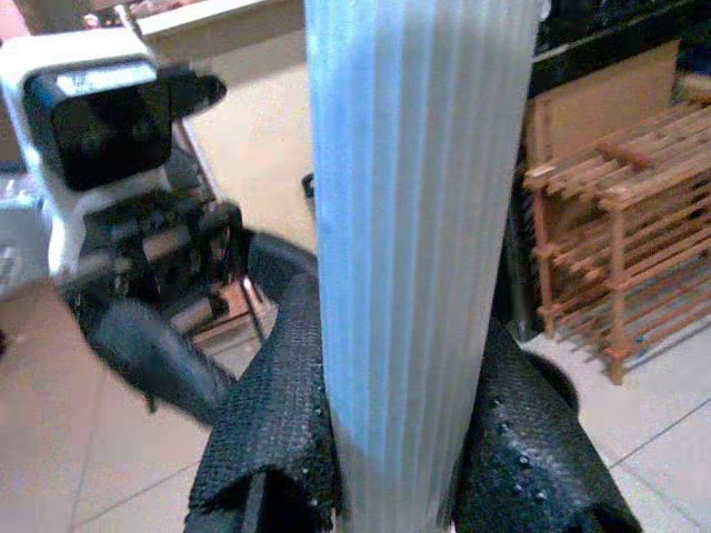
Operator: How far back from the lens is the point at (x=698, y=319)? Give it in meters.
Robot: The camera is 1.039 m from the point at (x=698, y=319).
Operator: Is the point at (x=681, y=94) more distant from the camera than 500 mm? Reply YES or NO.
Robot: YES.
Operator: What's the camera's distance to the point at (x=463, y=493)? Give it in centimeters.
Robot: It's roughly 6.5 cm from the lens.
